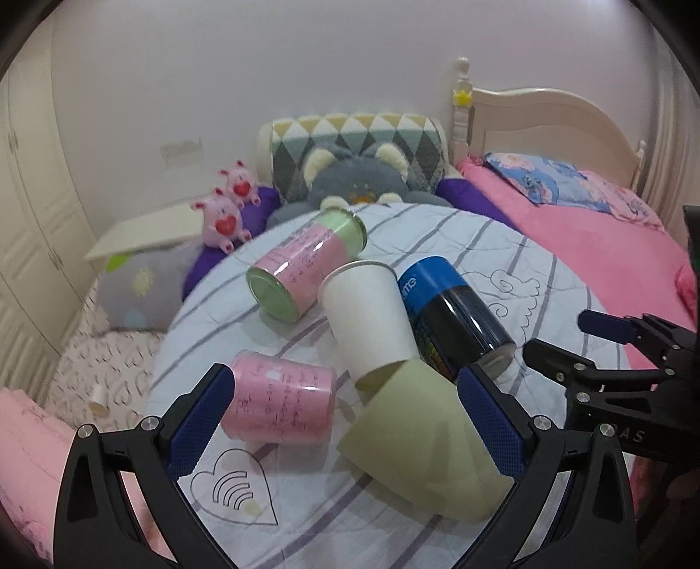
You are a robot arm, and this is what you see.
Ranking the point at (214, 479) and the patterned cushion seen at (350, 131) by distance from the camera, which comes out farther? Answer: the patterned cushion seen at (350, 131)
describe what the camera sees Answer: A gripper is over a quilted surface with several cans and cups lying on it, in a bedroom with a pink bed and plush toys behind.
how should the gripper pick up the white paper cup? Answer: Gently, by its sides, without crushing it.
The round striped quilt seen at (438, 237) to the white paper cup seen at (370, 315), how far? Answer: 0.226 m
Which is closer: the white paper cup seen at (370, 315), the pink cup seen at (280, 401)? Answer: the pink cup
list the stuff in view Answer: Cans, cups, plush toys, pillows, a bed with pink bedding, a white wardrobe and black gripper fingers.
